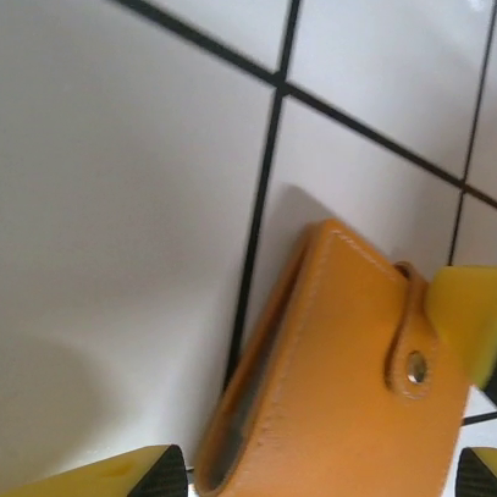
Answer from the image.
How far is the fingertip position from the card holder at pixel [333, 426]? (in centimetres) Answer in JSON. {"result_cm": 4.0}
